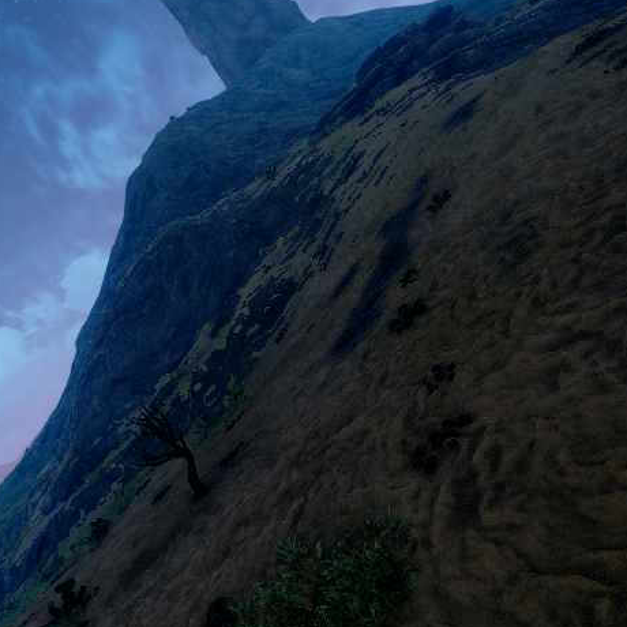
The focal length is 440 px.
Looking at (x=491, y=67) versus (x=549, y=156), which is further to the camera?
(x=491, y=67)

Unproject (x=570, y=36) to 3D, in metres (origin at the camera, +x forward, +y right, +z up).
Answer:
(11.44, 6.18, 6.63)

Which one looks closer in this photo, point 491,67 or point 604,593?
point 604,593

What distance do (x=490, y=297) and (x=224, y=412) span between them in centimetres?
1178

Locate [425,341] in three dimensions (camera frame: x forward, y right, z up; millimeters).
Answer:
(5138, 1304, -347)

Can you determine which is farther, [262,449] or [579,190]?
[262,449]

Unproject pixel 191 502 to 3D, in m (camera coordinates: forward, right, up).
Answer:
(7.78, -2.29, -3.54)

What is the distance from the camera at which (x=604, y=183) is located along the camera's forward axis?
192 inches

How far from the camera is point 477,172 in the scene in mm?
9058

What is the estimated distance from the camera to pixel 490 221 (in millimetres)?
6813

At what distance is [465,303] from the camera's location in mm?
5155

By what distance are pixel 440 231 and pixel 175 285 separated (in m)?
21.6

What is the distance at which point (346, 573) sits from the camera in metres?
2.64

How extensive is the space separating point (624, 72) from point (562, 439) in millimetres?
7869

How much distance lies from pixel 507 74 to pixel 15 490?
45929 mm

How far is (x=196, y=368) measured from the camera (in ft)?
61.9

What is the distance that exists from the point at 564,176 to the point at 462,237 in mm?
1667

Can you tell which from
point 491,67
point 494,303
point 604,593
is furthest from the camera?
point 491,67

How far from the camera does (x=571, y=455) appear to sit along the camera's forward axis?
2.16 metres

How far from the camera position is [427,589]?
213 centimetres

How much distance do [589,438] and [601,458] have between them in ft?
0.63

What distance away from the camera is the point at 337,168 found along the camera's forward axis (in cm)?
1916

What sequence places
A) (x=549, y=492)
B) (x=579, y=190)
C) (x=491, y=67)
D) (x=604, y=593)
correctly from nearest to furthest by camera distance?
(x=604, y=593), (x=549, y=492), (x=579, y=190), (x=491, y=67)
